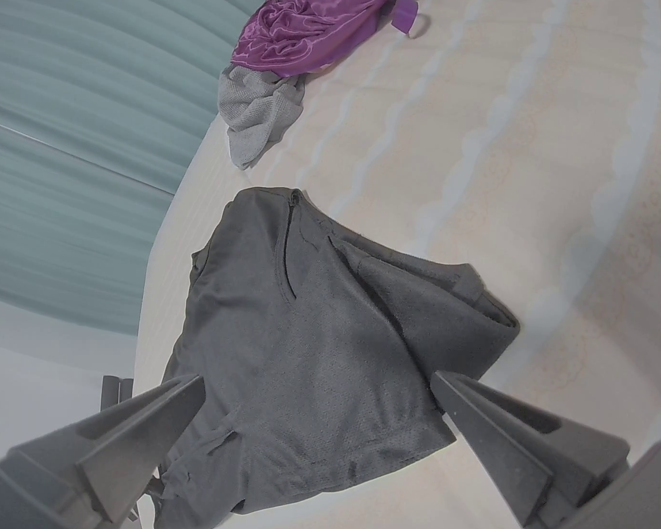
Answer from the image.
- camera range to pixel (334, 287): 16 centimeters
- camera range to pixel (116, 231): 139 centimeters
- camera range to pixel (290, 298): 20 centimeters
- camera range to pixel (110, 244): 142 centimeters
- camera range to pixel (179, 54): 93 centimeters
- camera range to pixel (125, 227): 141 centimeters
